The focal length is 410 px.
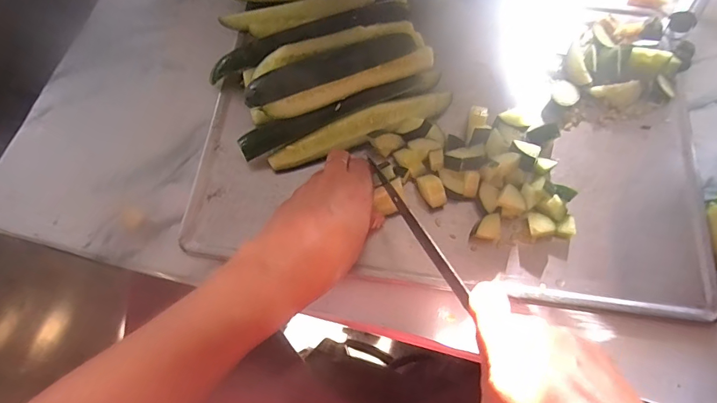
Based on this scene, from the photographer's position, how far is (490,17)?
1.521 ft

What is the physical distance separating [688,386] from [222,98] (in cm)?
46.8

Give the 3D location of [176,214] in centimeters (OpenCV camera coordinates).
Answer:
(-16.1, 1.1, 36.3)

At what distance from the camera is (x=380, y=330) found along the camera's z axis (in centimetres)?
33.2

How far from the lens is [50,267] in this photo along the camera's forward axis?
3.491ft

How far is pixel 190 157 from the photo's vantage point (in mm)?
386

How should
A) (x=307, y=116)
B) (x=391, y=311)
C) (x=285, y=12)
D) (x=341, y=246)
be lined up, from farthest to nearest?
(x=285, y=12) > (x=307, y=116) > (x=391, y=311) > (x=341, y=246)

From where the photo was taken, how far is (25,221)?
1.195 ft

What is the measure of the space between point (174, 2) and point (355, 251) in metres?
0.35

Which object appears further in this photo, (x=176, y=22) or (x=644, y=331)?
(x=176, y=22)

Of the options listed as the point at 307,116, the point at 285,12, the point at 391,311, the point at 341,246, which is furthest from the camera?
the point at 285,12

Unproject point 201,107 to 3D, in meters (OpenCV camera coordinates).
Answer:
(-0.153, -0.091, 0.401)

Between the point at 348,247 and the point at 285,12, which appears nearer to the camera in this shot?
the point at 348,247

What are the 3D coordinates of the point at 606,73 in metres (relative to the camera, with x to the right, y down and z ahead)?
(0.244, -0.126, 0.407)

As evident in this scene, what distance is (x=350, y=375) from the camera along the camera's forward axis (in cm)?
45.2

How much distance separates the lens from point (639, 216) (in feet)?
1.22

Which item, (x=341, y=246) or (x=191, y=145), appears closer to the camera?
(x=341, y=246)

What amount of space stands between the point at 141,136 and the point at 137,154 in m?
0.02

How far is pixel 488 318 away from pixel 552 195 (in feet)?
0.53

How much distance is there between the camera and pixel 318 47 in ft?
1.22

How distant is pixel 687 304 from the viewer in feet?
1.12

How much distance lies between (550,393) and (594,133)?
0.940 ft

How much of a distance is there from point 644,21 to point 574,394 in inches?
16.44
